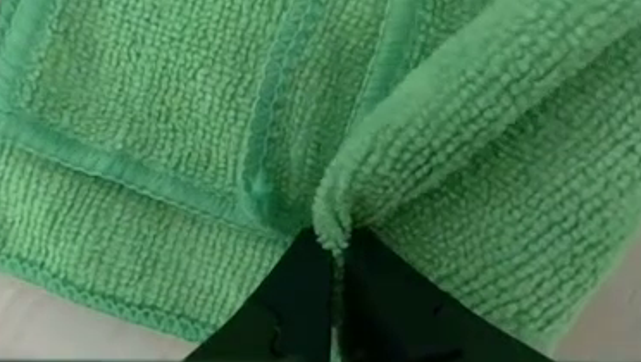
The depth of the spot at x=469, y=199 is 10.9 centimetres.
Relative to the camera, the spot at x=202, y=131 sits at a depth of 11.7 centimetres.
Depth comparison of the spot at x=443, y=21 and the spot at x=421, y=337: the farther is the spot at x=443, y=21.
The straight-line distance between the spot at x=443, y=21 and the spot at x=166, y=80 is 5.9 centimetres.
Judging by eye, the spot at x=166, y=80 is 11.7 centimetres from the camera.
The depth of the spot at x=248, y=349 is 6.3 centimetres.
The spot at x=257, y=193 appears at a camera distance of 11.5 centimetres.
